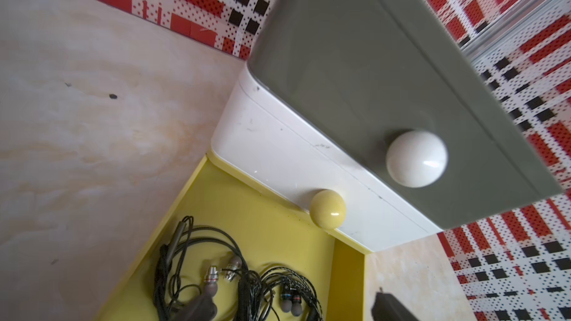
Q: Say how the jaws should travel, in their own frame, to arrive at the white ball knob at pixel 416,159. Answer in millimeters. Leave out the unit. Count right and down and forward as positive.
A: [63, -51, 40]
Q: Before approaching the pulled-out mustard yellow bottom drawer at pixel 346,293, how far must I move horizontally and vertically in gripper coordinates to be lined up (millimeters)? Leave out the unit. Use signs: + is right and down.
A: [59, 114]
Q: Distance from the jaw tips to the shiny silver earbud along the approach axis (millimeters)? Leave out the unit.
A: 72
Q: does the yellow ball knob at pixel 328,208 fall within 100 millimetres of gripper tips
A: yes
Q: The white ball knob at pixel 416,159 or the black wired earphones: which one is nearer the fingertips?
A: white ball knob
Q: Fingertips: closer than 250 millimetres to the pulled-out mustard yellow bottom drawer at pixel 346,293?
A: yes
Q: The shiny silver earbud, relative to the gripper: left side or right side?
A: left
